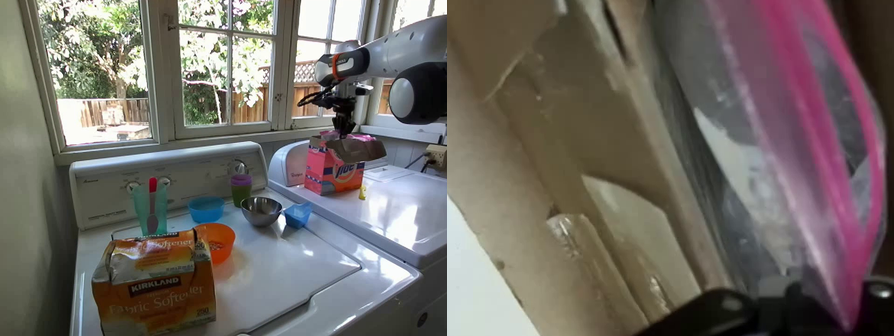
Q1. Compute the norm of the vector from point [457, 64] to point [633, 96].
(a) 5.1 centimeters
(b) 9.4 centimeters
A1. (b)

Q2. I want to know how far point [517, 159] is from the camera.
(a) 21.0 centimeters
(b) 40.2 centimeters
A2. (a)

Q3. Estimate the camera's range to point [545, 13].
(a) 6.7 centimeters
(b) 12.7 centimeters
A3. (b)

Q4. Please give distance of point [458, 66] from point [545, 13].
(a) 3.7 centimeters
(b) 7.9 centimeters
(c) 1.7 centimeters
A4. (b)

Q5. Range to point [457, 64]?
(a) 10.6 centimeters
(b) 35.2 centimeters
(c) 19.4 centimeters
A5. (c)

